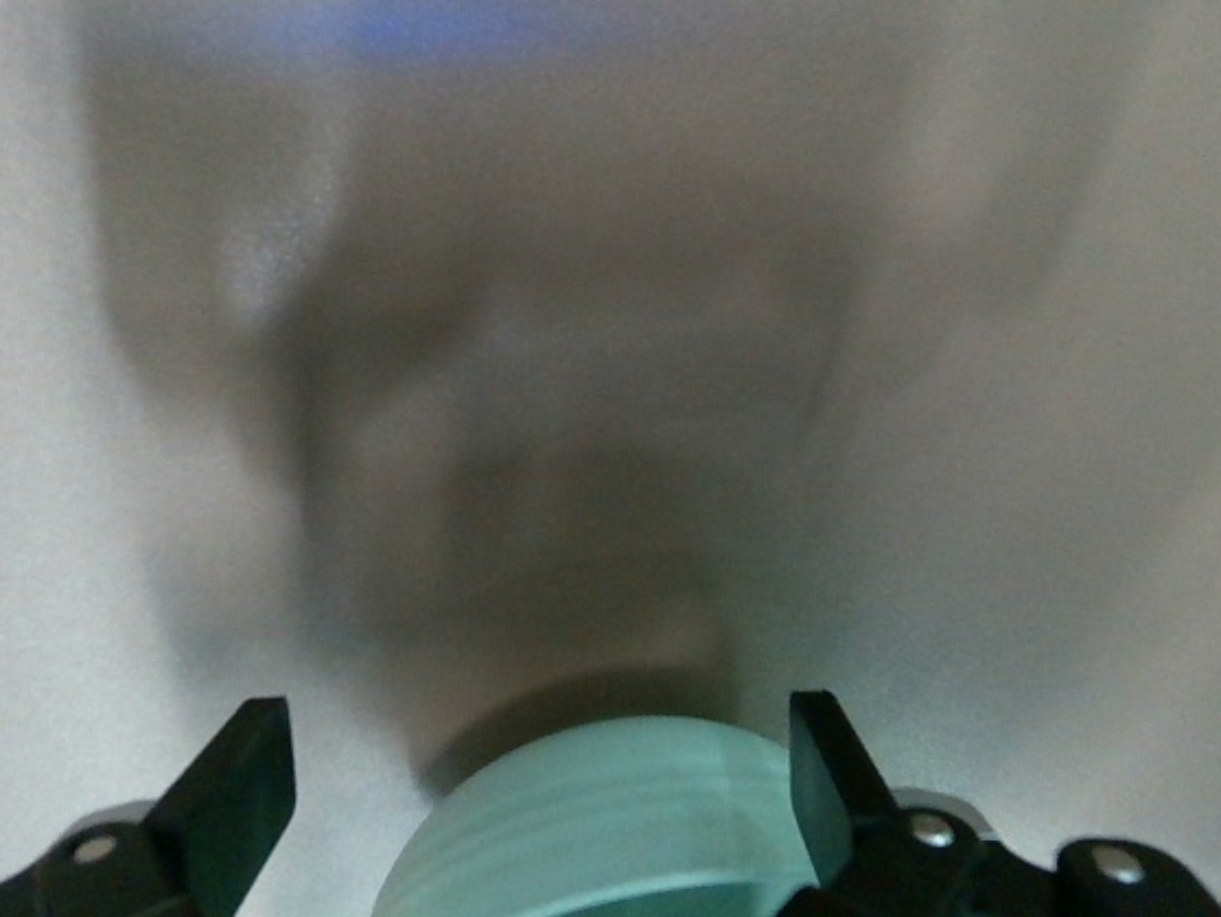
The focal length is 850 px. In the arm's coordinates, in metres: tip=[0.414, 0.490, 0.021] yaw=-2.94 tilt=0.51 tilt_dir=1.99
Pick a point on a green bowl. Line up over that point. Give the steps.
Green bowl: pixel (596, 830)
Spot straight below the gripper: (536, 613)
Offset right in the image ~ 0.007 m
Offset up in the image ~ -0.014 m
Image right, in the arm's axes = (cos(yaw), sin(yaw)) = (cos(-2.94), sin(-2.94)) = (-0.980, -0.200)
Image up, in the arm's axes = (-sin(yaw), cos(yaw)) = (0.200, -0.980)
Move = offset right * image right + offset up * image up = 0.007 * (-0.980, -0.200) + (-0.014) * (0.200, -0.980) = (-0.010, 0.012) m
Target = tip + move = (0.414, 0.490) + (-0.010, 0.012) = (0.404, 0.502) m
Length of the move = sqrt((-0.010)**2 + 0.012**2) = 0.016 m
Lined up to begin with (within 0.02 m)? 0.016 < 0.02, so yes
